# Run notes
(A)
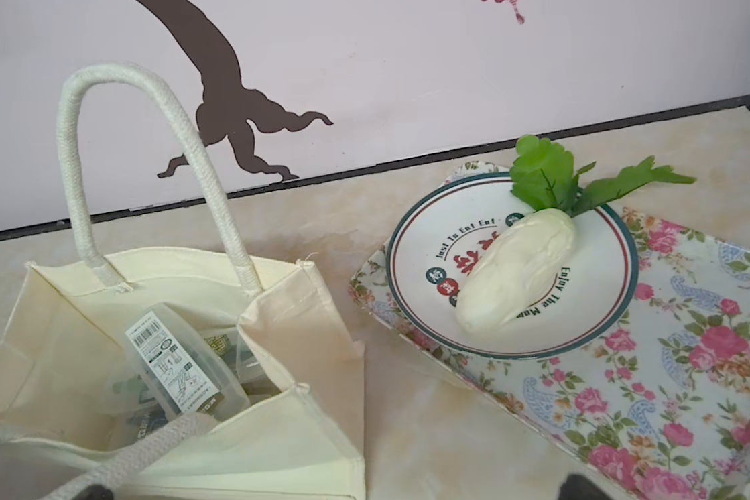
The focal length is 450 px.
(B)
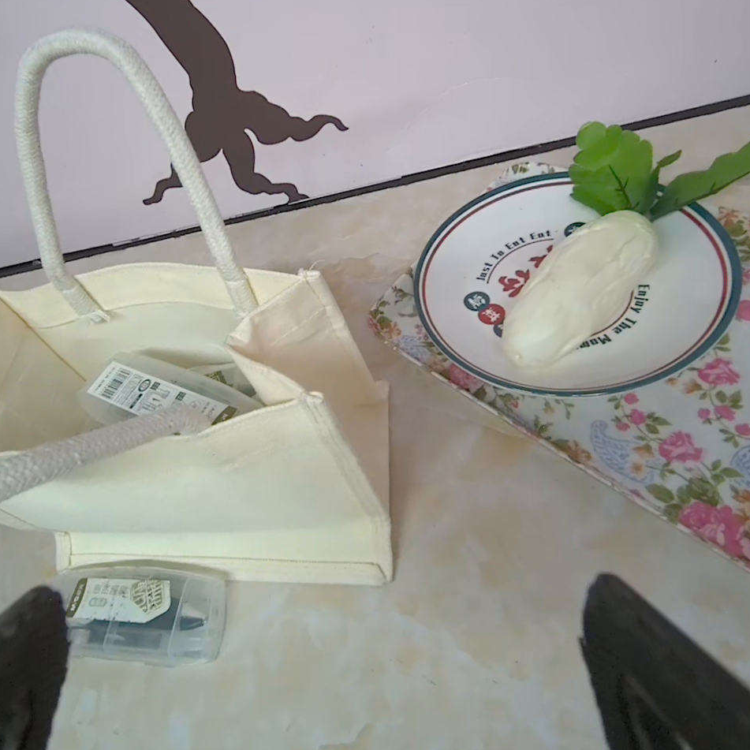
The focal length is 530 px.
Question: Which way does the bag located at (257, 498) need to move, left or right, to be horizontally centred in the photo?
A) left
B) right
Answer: B

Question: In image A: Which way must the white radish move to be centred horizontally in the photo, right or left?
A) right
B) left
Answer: B

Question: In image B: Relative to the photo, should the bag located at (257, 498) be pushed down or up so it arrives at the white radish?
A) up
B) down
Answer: A

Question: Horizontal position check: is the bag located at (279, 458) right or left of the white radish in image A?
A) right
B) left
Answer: B

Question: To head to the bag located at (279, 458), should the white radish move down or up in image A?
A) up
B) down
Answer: B

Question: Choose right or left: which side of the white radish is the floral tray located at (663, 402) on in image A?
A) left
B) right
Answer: B

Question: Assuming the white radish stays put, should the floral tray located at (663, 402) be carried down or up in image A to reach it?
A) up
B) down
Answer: A

